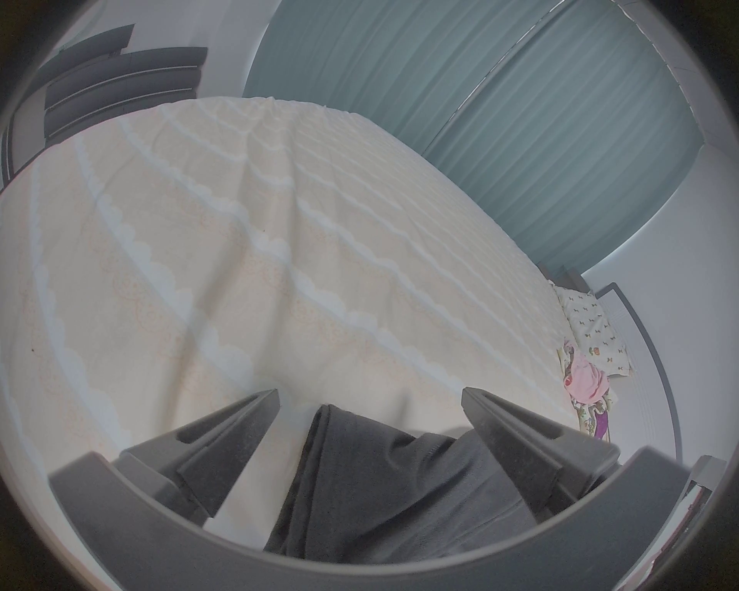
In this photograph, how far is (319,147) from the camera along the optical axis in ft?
1.05

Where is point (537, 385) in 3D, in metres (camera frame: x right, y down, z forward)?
(0.305, 0.162, 0.272)

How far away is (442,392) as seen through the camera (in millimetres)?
162

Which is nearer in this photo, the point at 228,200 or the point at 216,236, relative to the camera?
the point at 216,236

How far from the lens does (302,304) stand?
5.51 inches

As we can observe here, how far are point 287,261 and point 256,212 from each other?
0.202 feet

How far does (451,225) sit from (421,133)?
115.6cm

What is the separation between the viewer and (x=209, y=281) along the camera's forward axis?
0.11 m

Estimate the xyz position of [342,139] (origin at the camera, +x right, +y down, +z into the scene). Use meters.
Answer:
(-0.065, -0.397, 0.428)

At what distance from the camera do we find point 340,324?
14.7 cm

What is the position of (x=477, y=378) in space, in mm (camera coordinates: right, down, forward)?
(121, 93, 196)

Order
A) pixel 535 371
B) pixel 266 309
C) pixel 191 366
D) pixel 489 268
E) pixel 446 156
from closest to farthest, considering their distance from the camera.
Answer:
pixel 191 366 → pixel 266 309 → pixel 535 371 → pixel 489 268 → pixel 446 156

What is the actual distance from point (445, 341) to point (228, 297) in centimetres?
19.8

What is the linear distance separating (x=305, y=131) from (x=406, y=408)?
1.711 feet

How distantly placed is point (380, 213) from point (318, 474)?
290 millimetres

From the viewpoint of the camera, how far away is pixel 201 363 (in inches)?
3.40

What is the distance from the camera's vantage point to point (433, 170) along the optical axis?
0.84 metres

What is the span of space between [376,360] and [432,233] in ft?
0.90

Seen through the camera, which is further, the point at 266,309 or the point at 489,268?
the point at 489,268

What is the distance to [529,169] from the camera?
97.2cm

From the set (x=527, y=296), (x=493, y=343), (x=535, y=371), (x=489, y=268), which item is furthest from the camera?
(x=527, y=296)

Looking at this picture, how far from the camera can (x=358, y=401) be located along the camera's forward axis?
0.12 metres

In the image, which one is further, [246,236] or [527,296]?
[527,296]
